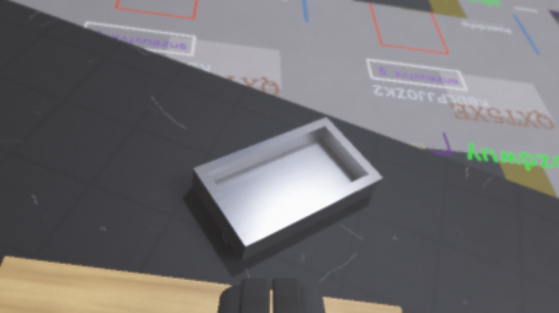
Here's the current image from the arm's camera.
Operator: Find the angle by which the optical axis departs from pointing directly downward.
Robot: 42°
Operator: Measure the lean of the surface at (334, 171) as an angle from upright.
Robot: 90°
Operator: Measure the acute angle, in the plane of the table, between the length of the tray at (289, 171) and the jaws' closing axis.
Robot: 33°
